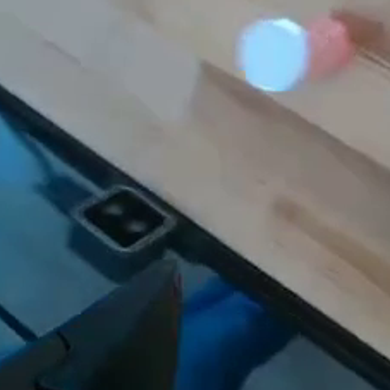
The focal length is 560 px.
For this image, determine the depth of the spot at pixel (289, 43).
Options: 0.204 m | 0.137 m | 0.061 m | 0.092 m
0.204 m
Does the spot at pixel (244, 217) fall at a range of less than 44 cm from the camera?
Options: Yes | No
Yes
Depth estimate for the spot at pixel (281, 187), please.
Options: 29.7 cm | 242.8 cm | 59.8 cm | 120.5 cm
29.7 cm
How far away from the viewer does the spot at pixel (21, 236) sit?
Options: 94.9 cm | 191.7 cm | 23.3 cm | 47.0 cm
191.7 cm
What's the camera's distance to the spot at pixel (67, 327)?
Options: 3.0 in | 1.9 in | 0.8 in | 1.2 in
3.0 in
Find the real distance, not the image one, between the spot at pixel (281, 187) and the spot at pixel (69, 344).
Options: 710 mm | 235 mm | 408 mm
235 mm
